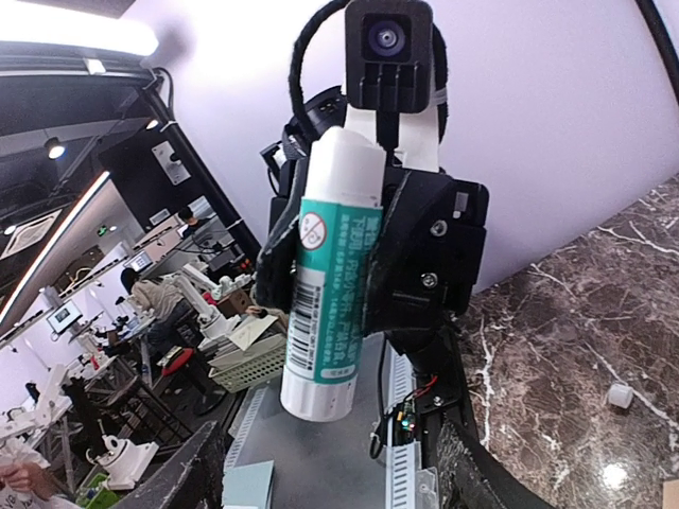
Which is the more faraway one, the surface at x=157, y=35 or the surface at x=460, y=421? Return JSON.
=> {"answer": "surface at x=157, y=35"}
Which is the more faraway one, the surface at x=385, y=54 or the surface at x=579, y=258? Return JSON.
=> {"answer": "surface at x=579, y=258"}
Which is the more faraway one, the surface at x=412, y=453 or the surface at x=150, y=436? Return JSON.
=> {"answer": "surface at x=150, y=436"}
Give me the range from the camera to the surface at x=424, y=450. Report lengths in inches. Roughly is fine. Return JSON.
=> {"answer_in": 17}
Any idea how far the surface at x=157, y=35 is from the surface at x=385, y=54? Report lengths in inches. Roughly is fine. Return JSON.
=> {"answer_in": 28}
